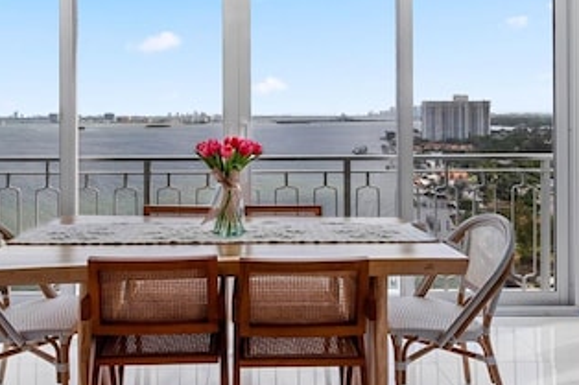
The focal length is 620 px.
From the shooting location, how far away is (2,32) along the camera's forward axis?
13.5 feet

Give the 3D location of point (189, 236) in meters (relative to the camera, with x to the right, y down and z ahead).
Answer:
(-0.44, 0.19, 2.70)

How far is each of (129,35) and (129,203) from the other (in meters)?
1.30

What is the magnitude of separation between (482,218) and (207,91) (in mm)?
1975

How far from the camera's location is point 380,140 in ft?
14.0

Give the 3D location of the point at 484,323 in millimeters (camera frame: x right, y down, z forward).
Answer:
(767, 514, 2633)

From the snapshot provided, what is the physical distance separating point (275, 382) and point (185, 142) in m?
1.79

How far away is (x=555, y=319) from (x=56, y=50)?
12.4ft

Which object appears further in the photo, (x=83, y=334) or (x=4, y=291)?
(x=4, y=291)

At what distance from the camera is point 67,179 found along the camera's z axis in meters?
4.02

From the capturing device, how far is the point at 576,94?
4287mm

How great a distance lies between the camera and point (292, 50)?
4106mm

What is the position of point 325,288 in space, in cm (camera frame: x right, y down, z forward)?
(12, 32, 220)

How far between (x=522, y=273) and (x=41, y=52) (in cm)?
375

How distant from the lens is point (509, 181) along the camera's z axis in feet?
15.5

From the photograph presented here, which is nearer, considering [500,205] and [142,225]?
[142,225]

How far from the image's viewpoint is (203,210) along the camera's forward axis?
132 inches

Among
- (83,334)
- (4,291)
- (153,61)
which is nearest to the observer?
(83,334)

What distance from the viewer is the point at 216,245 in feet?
8.32

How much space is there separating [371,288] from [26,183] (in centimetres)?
311

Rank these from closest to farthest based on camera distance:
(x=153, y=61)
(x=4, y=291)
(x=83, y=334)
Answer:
(x=83, y=334)
(x=4, y=291)
(x=153, y=61)

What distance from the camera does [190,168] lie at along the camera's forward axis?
14.8 feet

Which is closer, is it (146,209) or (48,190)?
(146,209)
